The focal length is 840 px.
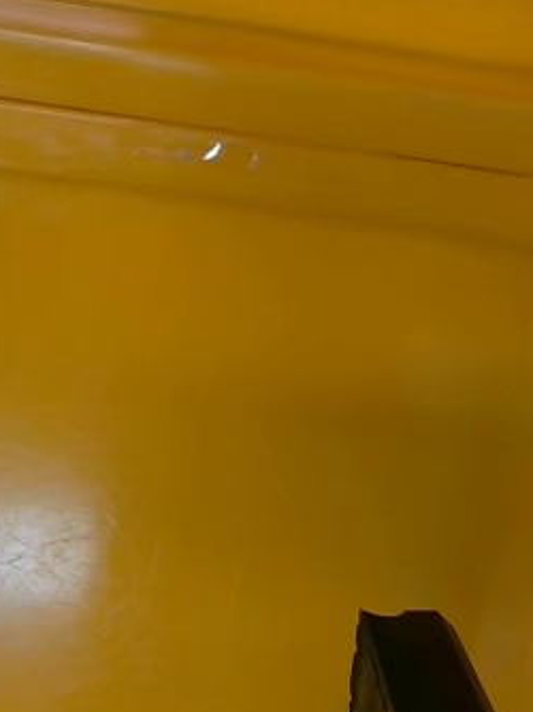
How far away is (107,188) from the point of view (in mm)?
238

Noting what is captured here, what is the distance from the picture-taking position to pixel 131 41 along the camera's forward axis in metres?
0.17

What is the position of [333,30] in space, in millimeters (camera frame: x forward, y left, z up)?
(226, -19, 90)

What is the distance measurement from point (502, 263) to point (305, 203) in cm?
9.8

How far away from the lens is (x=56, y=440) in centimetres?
27.0

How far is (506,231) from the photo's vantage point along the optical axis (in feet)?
0.61

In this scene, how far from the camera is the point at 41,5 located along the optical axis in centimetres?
21.2

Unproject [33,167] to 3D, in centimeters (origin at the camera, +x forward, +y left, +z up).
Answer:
(17.3, 5.0, 4.0)

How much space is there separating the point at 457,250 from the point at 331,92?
0.10 meters

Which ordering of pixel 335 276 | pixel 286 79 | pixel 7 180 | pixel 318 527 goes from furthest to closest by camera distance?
1. pixel 318 527
2. pixel 335 276
3. pixel 7 180
4. pixel 286 79

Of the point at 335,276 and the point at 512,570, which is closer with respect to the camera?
the point at 335,276

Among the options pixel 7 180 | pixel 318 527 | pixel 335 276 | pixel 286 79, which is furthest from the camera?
pixel 318 527

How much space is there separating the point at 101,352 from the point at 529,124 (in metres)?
0.14

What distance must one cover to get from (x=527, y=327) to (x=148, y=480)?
12.9 centimetres

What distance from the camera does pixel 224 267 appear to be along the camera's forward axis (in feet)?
0.82

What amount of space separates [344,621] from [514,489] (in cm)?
7.4

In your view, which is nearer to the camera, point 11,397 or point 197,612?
point 11,397

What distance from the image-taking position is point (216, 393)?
267 millimetres

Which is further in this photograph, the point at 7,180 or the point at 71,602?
the point at 71,602

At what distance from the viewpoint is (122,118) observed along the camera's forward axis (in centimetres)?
16.9

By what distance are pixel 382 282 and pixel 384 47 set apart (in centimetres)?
6.9

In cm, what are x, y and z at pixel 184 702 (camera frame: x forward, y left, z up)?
(31.7, 3.0, -12.3)

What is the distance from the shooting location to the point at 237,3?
0.724 feet
